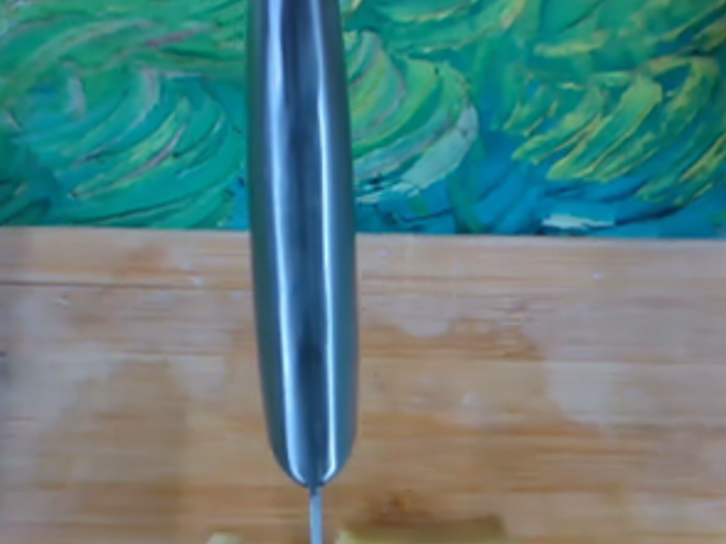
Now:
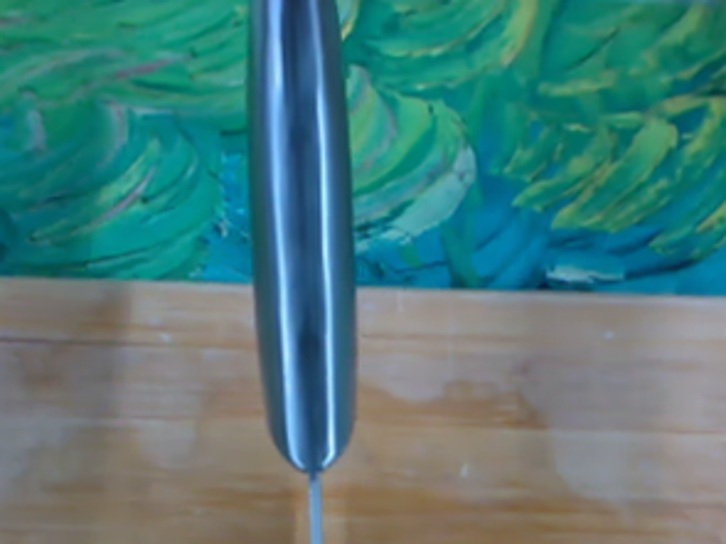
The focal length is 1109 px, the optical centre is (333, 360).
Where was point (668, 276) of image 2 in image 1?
[653, 222]
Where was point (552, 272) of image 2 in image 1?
[548, 219]
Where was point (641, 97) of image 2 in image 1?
[628, 57]
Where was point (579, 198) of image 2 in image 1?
[573, 151]
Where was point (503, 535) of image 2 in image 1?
[502, 456]
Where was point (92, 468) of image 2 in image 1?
[134, 401]
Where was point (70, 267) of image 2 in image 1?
[109, 218]
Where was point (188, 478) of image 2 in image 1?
[220, 409]
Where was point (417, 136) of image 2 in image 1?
[424, 96]
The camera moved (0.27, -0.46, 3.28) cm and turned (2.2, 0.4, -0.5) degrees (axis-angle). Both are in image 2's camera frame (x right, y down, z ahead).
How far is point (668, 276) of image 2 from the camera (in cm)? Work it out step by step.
In image 1: (653, 222)
Lens distortion: small
With the camera's turn undone = (653, 222) rotated by (-2.2, -0.4, 0.5) degrees = (644, 268)
Shift in x = 644 - 668 = -24 px
Pixels from centre = 644 - 333 = 311 px
Depth = (focal length · move right - pixels from centre · move ahead) / shift = (1109 · 0.27 - 311 · 3.28) / (-24) = (299.43 - 1020.08) / (-24) = -720.65 / (-24) = 30.0 cm
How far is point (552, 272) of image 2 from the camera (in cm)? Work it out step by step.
In image 1: (548, 219)
Lens distortion: small
With the camera's turn undone = (548, 219) rotated by (-2.2, -0.4, 0.5) degrees = (540, 264)
Shift in x = 540 - 552 = -12 px
Pixels from centre = 540 - 333 = 207 px
Depth = (focal length · move right - pixels from centre · move ahead) / shift = (1109 · 0.27 - 207 · 3.28) / (-12) = (299.43 - 678.96) / (-12) = -379.53 / (-12) = 31.6 cm
